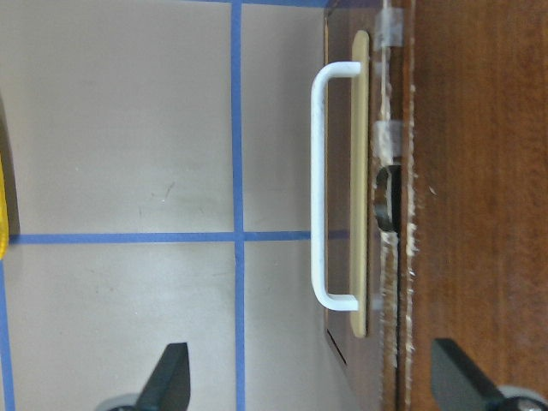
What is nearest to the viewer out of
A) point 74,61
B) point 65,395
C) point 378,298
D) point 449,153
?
point 449,153

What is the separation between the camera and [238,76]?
0.405 meters

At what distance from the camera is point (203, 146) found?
16.10 inches

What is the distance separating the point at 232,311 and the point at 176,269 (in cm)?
7.6

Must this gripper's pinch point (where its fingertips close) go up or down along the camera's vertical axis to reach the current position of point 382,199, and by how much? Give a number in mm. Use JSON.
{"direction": "up", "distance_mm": 62}

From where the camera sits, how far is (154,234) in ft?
1.355

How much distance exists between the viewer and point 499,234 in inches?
8.86

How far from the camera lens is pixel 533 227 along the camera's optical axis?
0.745ft

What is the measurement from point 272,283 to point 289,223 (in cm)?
6.9

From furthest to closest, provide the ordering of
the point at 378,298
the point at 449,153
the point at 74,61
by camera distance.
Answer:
1. the point at 74,61
2. the point at 378,298
3. the point at 449,153

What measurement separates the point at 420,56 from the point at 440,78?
16 millimetres

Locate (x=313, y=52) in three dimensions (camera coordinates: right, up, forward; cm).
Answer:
(3.9, 16.0, 41.0)

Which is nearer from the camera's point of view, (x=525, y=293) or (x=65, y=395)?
(x=525, y=293)

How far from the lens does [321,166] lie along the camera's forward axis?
0.870 ft

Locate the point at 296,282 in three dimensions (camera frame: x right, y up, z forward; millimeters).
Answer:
(22, -83, 437)

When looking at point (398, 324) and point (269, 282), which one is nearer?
point (398, 324)

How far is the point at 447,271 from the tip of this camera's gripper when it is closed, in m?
0.107

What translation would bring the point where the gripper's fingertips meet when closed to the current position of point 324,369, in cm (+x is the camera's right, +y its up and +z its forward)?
(4.2, -12.8, 29.2)

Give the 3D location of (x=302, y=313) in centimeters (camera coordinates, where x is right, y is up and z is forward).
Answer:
(2.9, -11.9, 44.2)

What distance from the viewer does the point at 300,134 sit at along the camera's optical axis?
1.373 ft

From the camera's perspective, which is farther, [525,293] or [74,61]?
[74,61]

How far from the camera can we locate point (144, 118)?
39.9cm

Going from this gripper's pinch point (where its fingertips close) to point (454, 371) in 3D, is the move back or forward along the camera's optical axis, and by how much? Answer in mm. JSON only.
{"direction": "back", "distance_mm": 35}

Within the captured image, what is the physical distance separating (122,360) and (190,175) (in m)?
0.212

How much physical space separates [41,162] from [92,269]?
0.118m

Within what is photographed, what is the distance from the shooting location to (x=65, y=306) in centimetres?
41.2

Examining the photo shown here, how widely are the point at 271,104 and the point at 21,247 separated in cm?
29.3
